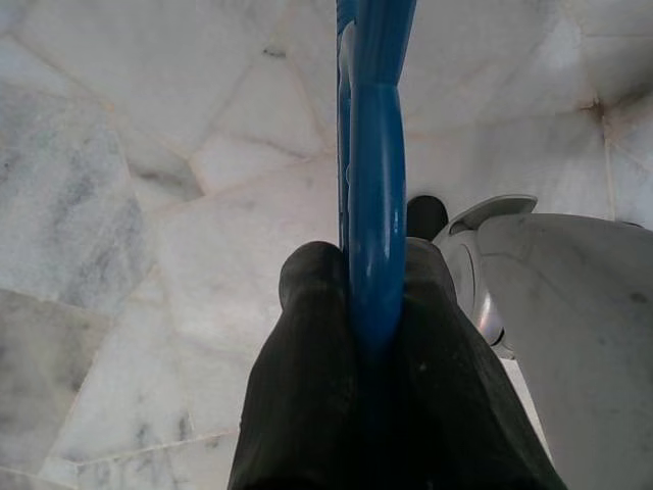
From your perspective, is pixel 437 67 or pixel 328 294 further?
pixel 437 67

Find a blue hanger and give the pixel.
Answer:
(377, 153)

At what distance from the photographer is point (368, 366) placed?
0.066 metres

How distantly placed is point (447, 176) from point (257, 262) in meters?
0.313

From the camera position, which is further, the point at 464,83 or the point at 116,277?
the point at 116,277

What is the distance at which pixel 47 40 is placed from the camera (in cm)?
59.0

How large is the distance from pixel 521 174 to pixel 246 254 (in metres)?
0.424

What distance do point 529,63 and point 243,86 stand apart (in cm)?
40.1

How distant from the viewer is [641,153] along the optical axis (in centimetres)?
56.5

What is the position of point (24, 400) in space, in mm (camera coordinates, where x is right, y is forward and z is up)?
(-524, 707, -260)

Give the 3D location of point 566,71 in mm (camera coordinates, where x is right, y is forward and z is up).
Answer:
(330, 551, 246)

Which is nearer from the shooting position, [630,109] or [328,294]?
[328,294]

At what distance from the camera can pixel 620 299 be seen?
14.6cm

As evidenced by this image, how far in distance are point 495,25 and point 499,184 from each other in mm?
215

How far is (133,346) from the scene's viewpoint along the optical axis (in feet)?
2.219

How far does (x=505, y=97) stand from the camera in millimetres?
561

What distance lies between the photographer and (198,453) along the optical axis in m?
0.702

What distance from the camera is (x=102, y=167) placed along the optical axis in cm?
63.0
